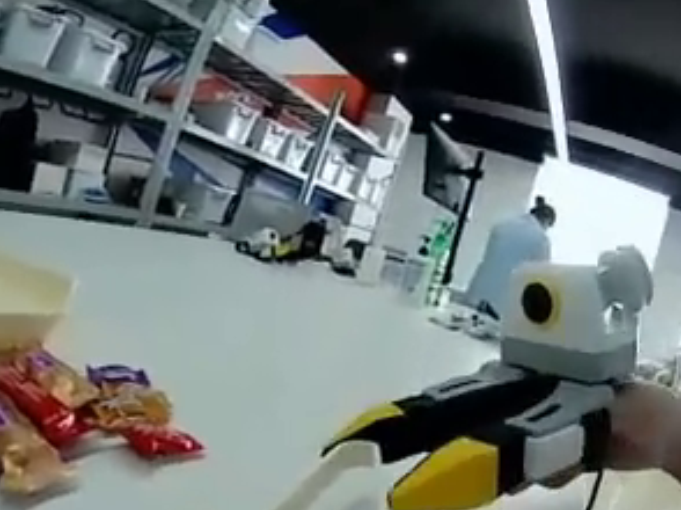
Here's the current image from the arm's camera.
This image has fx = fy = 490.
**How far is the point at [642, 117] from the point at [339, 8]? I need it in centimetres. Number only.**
296.9

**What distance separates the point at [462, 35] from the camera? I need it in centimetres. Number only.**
399.3

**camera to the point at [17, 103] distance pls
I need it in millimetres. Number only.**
2159

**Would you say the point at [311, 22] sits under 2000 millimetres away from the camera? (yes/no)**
no

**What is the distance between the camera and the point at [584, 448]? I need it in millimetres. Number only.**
204

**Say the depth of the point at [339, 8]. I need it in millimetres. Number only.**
3916

